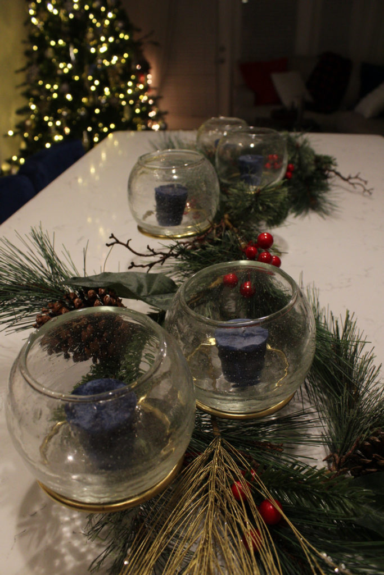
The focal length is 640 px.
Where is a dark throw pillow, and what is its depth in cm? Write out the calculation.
Position in the image: (329, 81)
Edges: (320, 112), (337, 54)
Span in pixels = √((337 − 320)² + (112 − 54)²) = 60 px
Physical span ≈ 38.1 cm
Depth = focal length × physical span / span in pixels = 640 × 38.1 / 60 = 406.4 cm
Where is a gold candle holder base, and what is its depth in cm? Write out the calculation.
Position in the image: (114, 503)
Edges: (53, 500), (177, 473)
Span in pixels = √((177 − 53)² + (500 − 473)²) = 127 px
Physical span ≈ 10.6 cm
Depth = focal length × physical span / span in pixels = 640 × 10.6 / 127 = 53.4 cm
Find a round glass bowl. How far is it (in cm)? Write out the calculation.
Position in the image: (100, 408)
Edges: (95, 308), (107, 510)
Span in pixels = √((107 − 95)² + (510 − 308)²) = 202 px
Physical span ≈ 16.6 cm
Depth = focal length × physical span / span in pixels = 640 × 16.6 / 202 = 52.6 cm
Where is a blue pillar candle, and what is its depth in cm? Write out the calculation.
Position in the image: (103, 421)
Edges: (98, 380), (109, 466)
Span in pixels = √((109 − 98)² + (466 − 380)²) = 87 px
Physical span ≈ 6.9 cm
Depth = focal length × physical span / span in pixels = 640 × 6.9 / 87 = 50.8 cm
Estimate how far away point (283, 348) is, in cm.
61.5
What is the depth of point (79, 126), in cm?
314.1
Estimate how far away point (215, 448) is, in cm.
59.0
